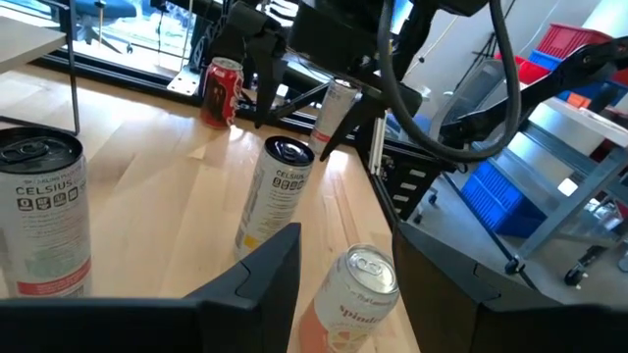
- lateral gap to the white canned beverage located at (287, 157) (m; use signs: + is right): -0.040
- fingertip plane to the white canned beverage located at (287, 157) (m): 0.201
